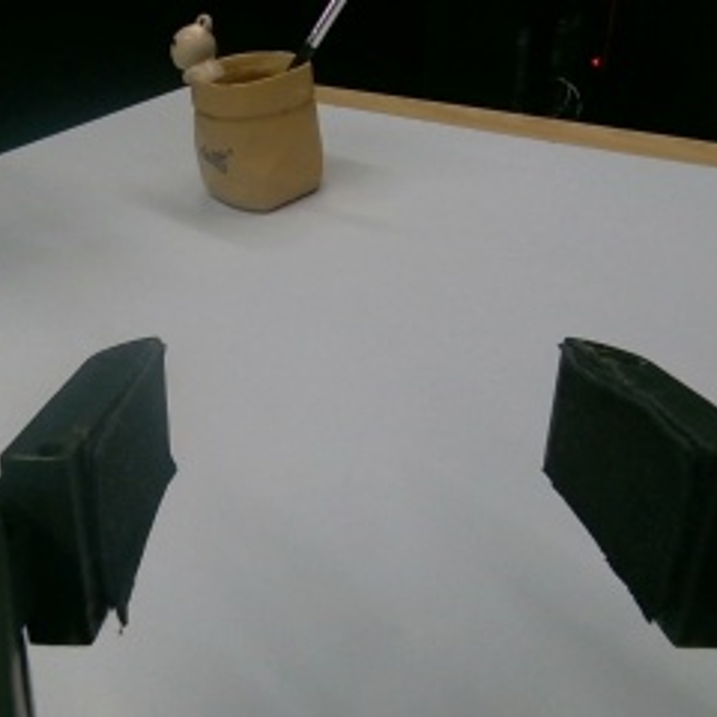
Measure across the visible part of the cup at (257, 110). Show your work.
Physical size ≈ 7.0 cm
Opposite edges: (195, 117), (314, 105)
Size in the image = √((314 - 195)² + (117 - 105)²) = 120 px
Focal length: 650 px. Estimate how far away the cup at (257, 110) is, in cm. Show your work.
Depth = focal length · physical size / size in the image = 650 · 7.0 / 120 = 37.9 cm
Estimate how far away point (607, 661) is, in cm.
15.9
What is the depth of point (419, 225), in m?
0.36
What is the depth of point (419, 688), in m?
0.16
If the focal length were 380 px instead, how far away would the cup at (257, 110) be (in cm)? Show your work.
Depth = focal length · physical size / size in the image = 380 · 7.0 / 120 = 22.2 cm
